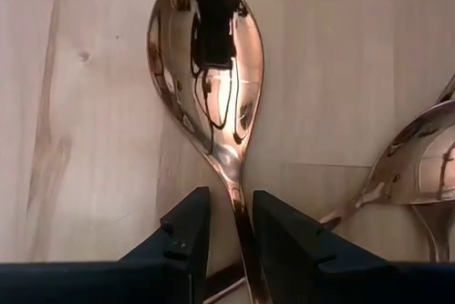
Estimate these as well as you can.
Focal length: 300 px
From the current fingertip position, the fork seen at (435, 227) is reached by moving 8 cm right, 1 cm down and 0 cm forward.
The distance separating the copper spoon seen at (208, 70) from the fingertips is 5 cm.
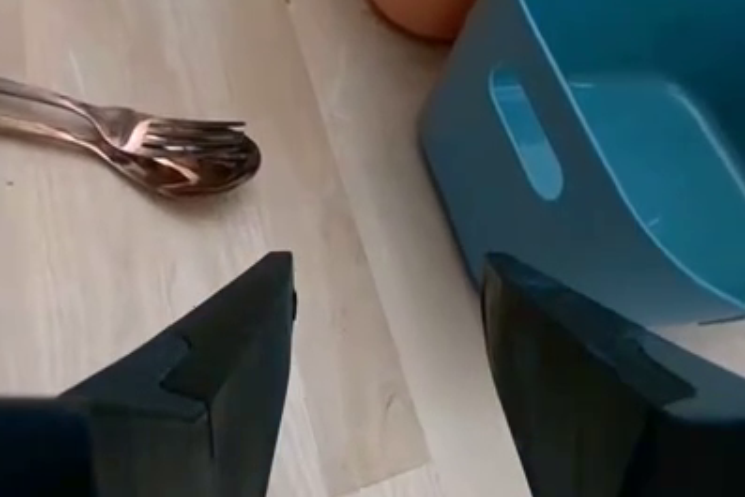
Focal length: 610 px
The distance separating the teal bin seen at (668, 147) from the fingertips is 36 cm.
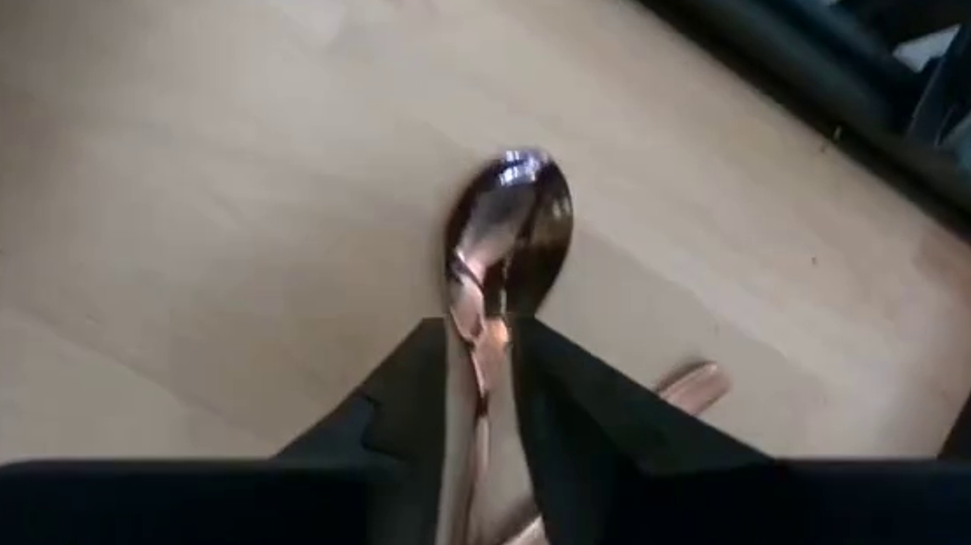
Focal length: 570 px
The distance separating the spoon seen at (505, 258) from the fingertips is 4 cm.
